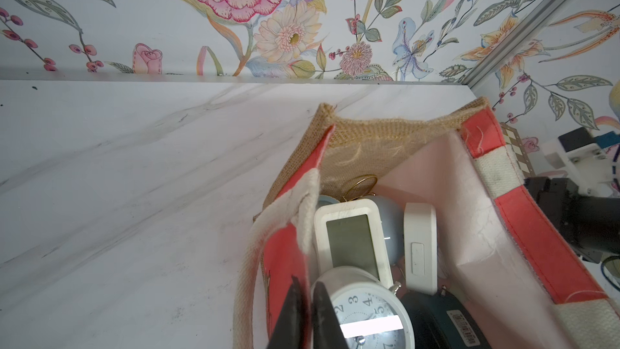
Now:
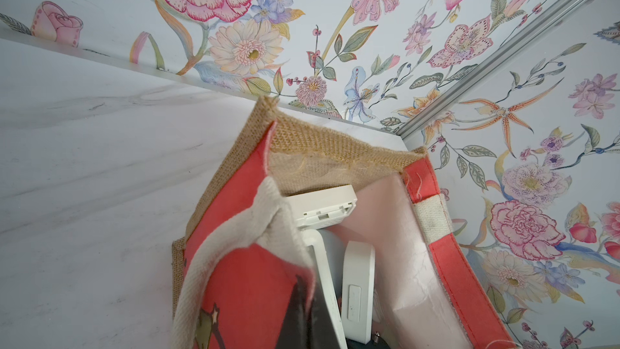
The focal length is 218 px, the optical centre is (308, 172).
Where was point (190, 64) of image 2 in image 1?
[242, 64]
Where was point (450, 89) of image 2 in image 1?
[534, 10]
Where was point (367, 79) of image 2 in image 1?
[417, 29]
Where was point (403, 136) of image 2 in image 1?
[471, 84]
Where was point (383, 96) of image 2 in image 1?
[440, 44]
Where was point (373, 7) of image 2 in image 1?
out of view
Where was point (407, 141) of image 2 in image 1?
[476, 90]
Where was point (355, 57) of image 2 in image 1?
[400, 9]
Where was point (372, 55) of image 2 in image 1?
[420, 1]
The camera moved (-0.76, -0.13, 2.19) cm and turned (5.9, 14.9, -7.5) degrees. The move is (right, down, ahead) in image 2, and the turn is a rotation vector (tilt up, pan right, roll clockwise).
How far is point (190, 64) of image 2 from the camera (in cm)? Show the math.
Match in image 1: (242, 64)
Lens distortion: small, but non-square pixels can throw off triangulation
Depth ≈ 40.6 cm
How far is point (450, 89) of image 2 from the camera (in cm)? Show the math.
Match in image 1: (534, 10)
Lens distortion: small, but non-square pixels can throw off triangulation
Depth ≈ 72.7 cm
